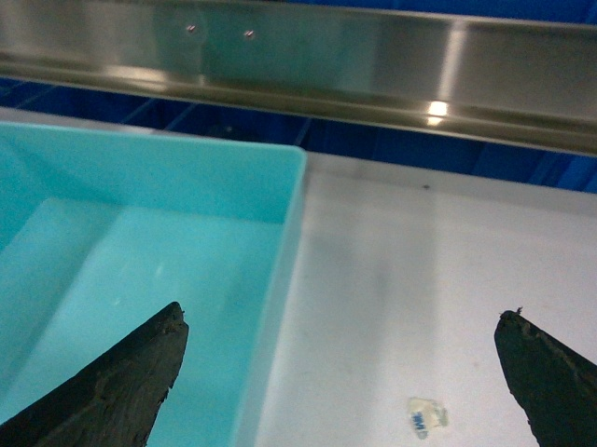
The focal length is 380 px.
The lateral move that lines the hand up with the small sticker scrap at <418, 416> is 7 centimetres right.
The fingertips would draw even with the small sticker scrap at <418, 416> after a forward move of 9 centimetres.
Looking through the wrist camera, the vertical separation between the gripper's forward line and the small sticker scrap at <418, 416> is 18 centimetres down.
